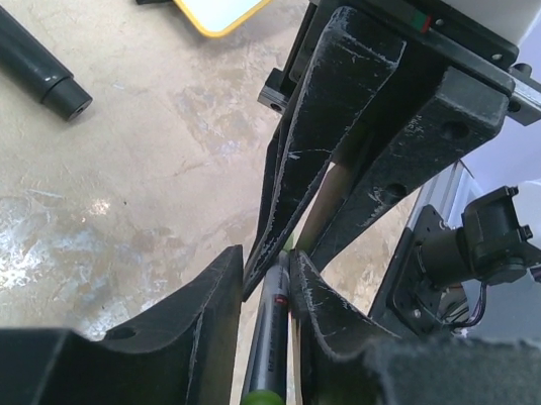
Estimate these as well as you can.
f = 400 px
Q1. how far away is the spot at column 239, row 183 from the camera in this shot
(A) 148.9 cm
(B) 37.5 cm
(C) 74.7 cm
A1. (B)

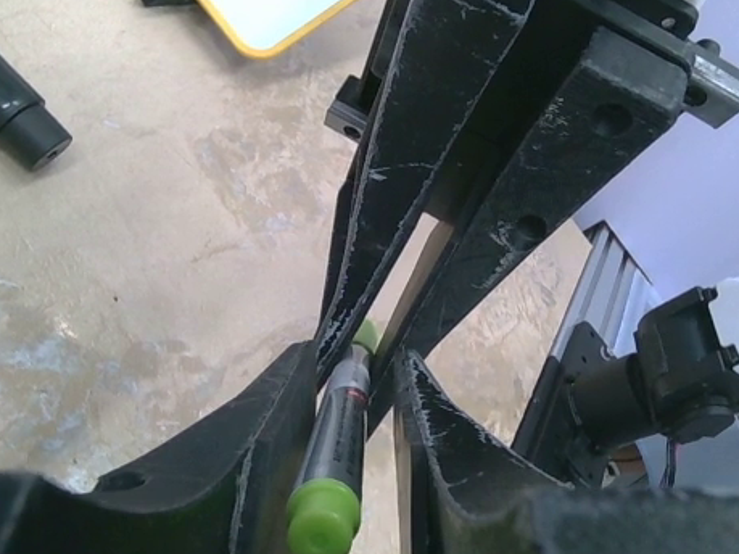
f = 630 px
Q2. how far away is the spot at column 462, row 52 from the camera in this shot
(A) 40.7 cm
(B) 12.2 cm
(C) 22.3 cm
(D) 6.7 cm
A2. (B)

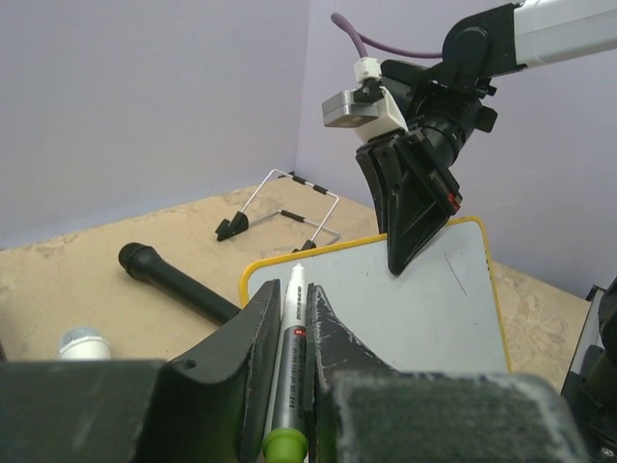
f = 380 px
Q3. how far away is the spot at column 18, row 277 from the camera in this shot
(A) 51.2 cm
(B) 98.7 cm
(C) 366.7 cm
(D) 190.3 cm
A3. (A)

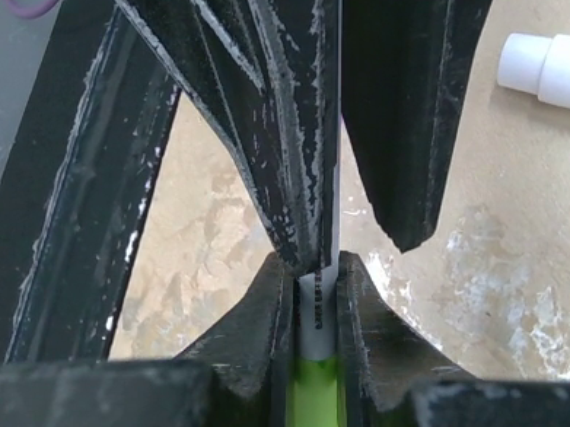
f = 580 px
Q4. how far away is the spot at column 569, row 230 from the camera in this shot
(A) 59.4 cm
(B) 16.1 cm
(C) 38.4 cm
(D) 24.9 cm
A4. (D)

